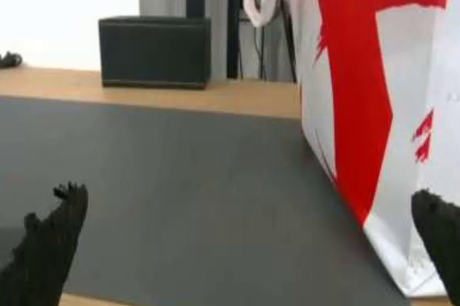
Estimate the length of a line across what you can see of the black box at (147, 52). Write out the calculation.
True span ≈ 20.5 cm
Opposite edges: (100, 52), (209, 52)
Apparent span = 209 - 100 = 109 px
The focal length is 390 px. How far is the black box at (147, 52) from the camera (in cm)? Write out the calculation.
Distance = focal length × true span / apparent span = 390 × 20.5 / 109 = 73.3 cm
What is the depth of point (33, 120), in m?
0.556
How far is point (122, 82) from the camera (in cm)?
74.1
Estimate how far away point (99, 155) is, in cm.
45.1
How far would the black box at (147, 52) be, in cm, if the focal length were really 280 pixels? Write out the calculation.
Distance = focal length × true span / apparent span = 280 × 20.5 / 109 = 52.7 cm
